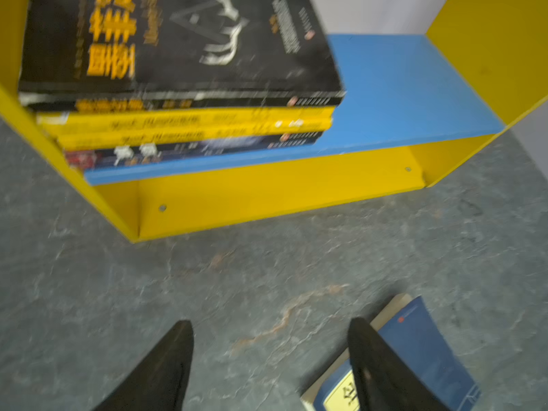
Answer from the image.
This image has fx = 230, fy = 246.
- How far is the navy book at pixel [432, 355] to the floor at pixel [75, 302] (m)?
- 0.434 m
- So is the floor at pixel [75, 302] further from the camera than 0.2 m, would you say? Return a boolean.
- true
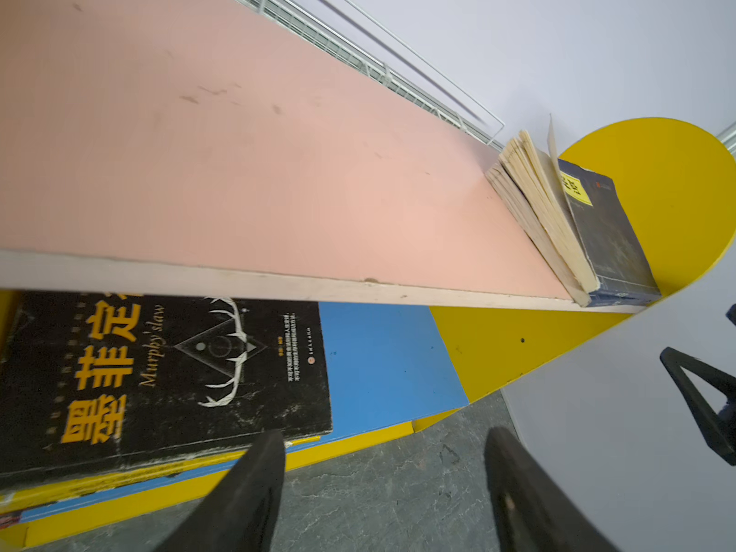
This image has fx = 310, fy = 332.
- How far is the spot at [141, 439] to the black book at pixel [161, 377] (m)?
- 0.038 m
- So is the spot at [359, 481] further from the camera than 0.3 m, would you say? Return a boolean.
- true
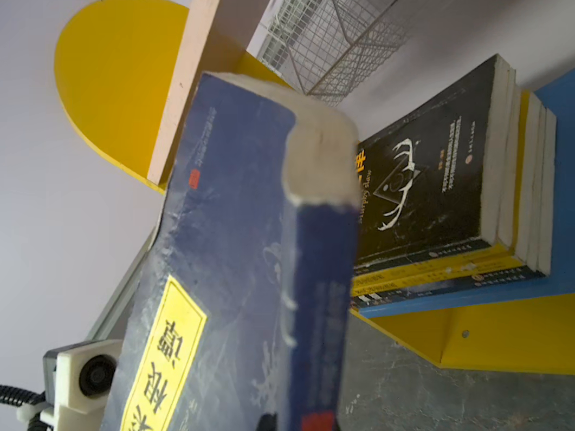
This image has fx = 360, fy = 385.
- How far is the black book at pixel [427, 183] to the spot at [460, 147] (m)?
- 0.034 m
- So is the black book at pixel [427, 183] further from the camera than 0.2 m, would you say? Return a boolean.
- true
